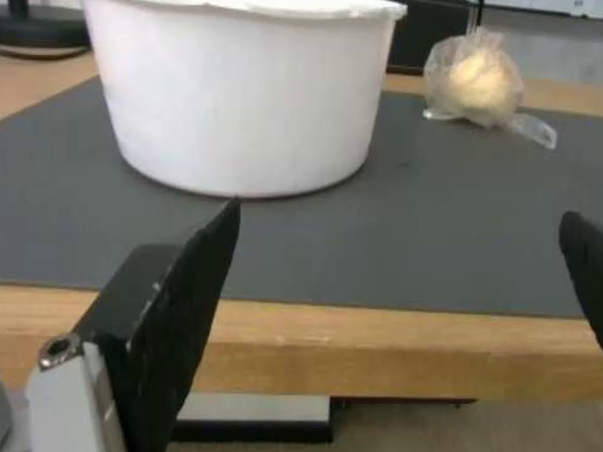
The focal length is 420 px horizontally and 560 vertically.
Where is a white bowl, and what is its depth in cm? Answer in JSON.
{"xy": [237, 85], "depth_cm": 23.7}
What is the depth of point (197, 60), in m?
0.229
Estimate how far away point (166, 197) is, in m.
0.270
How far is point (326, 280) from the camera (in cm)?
22.5
